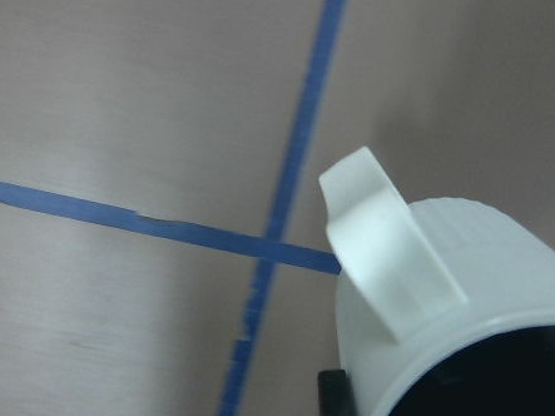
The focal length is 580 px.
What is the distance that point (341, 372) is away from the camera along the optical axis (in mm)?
157

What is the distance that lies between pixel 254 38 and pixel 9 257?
156mm

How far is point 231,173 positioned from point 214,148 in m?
0.014

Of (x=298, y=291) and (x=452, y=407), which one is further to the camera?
(x=298, y=291)

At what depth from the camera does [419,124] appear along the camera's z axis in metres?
0.274

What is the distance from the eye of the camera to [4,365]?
11.53 inches

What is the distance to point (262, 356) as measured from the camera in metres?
0.293

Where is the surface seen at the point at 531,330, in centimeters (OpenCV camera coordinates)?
(9.0, 4.3, 20.2)

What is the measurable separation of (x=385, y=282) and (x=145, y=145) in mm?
173

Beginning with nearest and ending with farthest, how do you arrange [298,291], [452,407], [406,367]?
1. [406,367]
2. [452,407]
3. [298,291]

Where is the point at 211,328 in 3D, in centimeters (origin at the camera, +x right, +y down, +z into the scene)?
(-3.3, 6.0, 29.1)

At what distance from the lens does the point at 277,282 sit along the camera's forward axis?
0.287 m

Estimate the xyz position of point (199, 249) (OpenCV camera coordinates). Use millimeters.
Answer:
(-37, 20, 284)

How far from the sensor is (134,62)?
0.268 metres

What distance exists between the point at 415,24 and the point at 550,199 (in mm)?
109

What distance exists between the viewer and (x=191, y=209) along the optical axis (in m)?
0.280

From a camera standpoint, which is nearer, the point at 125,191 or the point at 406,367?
the point at 406,367

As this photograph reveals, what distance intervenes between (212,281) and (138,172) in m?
0.063

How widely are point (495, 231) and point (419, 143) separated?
3.82 inches

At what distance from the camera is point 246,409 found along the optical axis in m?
0.298

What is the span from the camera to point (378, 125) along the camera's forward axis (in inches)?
10.79

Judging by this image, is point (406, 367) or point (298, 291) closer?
point (406, 367)

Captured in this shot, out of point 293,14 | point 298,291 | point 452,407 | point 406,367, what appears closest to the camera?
point 406,367
